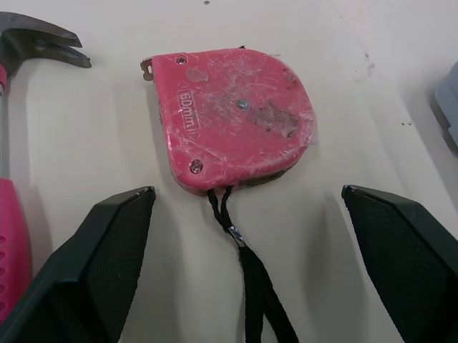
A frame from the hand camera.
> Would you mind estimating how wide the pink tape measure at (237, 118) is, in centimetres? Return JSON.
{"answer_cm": 5.6}
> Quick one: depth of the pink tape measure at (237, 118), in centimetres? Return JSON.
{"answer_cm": 10.0}
